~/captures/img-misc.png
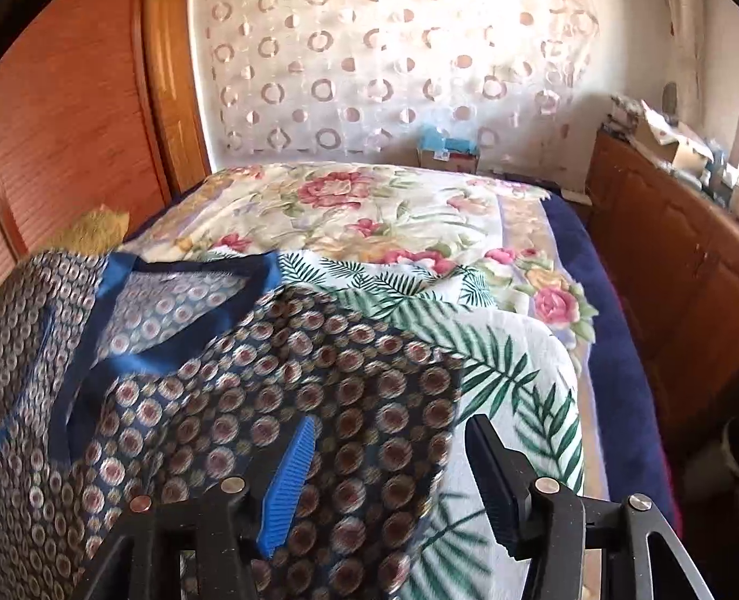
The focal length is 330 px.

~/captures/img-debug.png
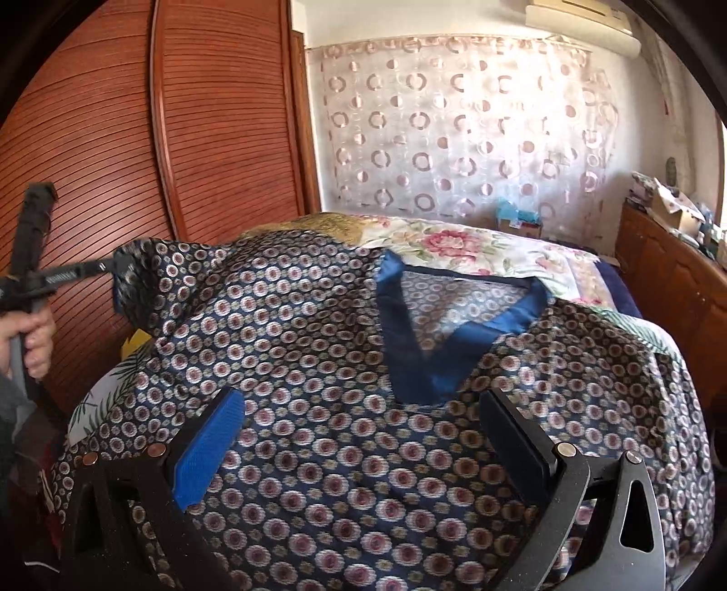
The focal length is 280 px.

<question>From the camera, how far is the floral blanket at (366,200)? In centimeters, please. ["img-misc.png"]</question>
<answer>About 103.9 centimeters</answer>
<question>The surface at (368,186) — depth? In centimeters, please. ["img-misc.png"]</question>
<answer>About 112.5 centimeters</answer>
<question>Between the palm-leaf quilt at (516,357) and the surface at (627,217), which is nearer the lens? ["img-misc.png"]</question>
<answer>The palm-leaf quilt at (516,357)</answer>
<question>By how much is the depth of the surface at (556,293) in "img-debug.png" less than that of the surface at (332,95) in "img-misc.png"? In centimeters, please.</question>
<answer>85.9 centimeters</answer>
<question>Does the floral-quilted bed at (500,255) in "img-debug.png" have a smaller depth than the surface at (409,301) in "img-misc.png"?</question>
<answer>No</answer>
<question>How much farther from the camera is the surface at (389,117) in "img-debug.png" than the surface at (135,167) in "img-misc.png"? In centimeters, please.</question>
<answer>75.3 centimeters</answer>
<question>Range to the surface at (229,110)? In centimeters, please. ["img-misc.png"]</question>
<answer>About 179.7 centimeters</answer>
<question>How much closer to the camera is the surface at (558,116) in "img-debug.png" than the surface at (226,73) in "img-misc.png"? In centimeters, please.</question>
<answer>43.5 centimeters</answer>
